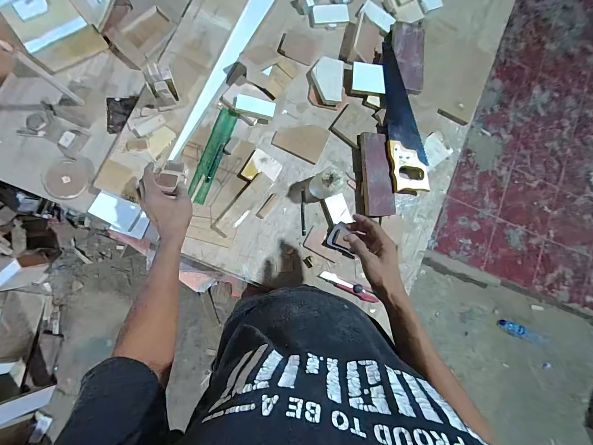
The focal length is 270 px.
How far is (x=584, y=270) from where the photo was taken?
1.465m

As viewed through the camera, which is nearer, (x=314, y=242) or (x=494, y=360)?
(x=314, y=242)

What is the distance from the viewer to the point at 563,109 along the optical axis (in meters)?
1.417

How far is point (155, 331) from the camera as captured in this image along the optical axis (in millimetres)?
389

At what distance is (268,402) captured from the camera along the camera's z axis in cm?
21.0

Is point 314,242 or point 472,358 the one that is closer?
point 314,242

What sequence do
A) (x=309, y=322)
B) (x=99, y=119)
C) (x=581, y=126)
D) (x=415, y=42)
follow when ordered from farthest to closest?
(x=581, y=126) → (x=415, y=42) → (x=99, y=119) → (x=309, y=322)

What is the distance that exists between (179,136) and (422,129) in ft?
2.108

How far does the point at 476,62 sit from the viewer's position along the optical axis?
0.786 m

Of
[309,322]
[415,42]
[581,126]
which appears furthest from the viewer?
[581,126]

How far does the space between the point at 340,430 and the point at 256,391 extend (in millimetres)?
72

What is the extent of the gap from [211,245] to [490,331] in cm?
165.1

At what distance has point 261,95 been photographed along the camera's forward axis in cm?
69.0

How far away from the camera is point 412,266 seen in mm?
736

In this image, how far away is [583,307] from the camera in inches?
58.42

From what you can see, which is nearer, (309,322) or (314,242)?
(309,322)

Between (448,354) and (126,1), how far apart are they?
1.951 meters

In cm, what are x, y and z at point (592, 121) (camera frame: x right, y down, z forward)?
(162.0, -55.2, 145.6)

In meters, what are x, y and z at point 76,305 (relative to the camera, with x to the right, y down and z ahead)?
(-1.029, 0.388, 1.243)

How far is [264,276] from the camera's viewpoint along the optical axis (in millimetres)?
675

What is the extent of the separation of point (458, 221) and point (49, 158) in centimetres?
162.5

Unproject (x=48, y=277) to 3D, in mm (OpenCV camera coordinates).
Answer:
(-1128, 249, 1209)

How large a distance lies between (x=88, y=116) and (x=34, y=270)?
96.9 cm
